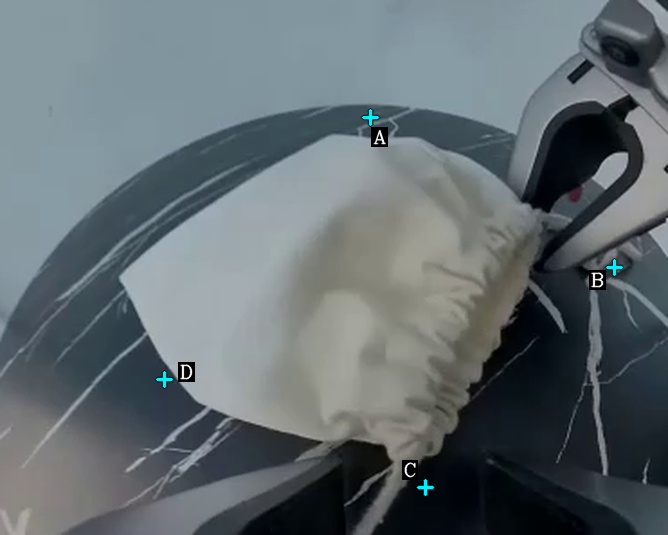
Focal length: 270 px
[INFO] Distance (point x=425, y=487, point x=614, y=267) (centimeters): 21.0
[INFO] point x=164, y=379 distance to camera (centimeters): 15.9
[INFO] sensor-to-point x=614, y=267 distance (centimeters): 13.8
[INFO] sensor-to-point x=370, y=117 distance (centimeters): 40.9
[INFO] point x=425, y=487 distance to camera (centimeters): 8.7
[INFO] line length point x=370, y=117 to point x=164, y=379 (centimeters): 41.9
